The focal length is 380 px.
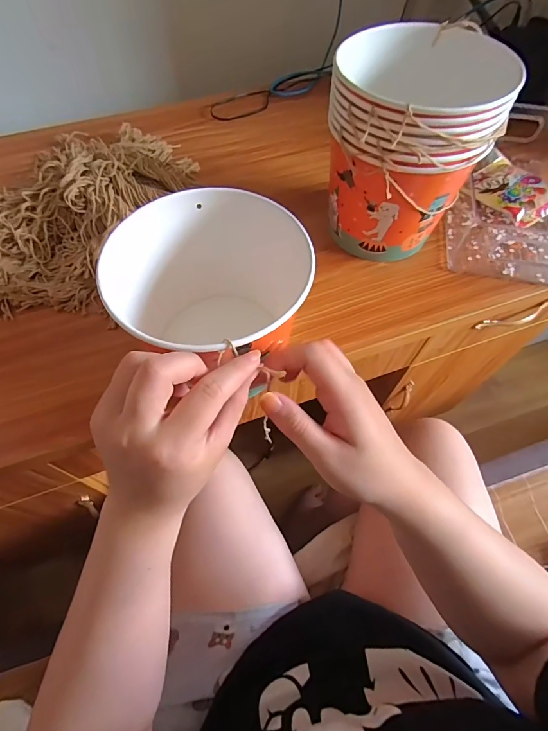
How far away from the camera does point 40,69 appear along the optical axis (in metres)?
0.68

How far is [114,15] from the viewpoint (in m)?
0.65

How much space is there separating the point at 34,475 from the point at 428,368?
626mm

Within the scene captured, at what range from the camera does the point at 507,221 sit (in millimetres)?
492

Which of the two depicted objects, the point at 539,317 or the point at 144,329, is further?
the point at 539,317

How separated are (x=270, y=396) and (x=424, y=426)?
1.509ft

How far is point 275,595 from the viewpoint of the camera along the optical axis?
48.0 cm

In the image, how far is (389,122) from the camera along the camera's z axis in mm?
312

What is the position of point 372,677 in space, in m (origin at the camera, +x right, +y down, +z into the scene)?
(0.093, 0.298, 0.375)

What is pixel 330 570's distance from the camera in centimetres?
58.2

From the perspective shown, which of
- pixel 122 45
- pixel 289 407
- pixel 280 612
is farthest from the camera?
pixel 122 45

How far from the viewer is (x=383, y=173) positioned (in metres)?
0.35

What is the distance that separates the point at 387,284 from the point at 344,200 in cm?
11.1

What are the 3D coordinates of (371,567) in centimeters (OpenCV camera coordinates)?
(13.2, 27.7, 53.4)

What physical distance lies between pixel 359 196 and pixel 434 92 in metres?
0.12

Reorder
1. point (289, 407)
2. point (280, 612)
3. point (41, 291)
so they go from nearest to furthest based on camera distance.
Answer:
point (289, 407)
point (41, 291)
point (280, 612)

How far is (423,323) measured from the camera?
432mm

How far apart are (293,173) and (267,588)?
56.0 centimetres

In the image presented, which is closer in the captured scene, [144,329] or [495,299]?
[144,329]

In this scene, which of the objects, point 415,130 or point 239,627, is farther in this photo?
point 239,627

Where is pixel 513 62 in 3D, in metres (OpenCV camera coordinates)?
(0.212, -0.270, 0.333)

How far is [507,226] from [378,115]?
277mm

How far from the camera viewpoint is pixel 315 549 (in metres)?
0.60
